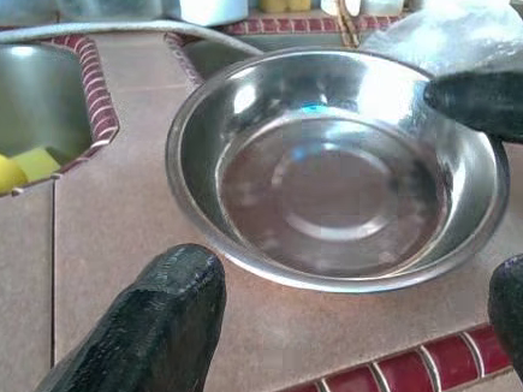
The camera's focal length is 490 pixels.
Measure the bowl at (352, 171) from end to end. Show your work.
Real size ≈ 13.6 cm
Opposite edges: (166, 156), (507, 184)
Size in the image = sqrt((507 - 166)^2 + (184 - 156)^2) = 342 px
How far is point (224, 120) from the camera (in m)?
0.224
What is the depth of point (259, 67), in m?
0.229
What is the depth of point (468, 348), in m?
0.173
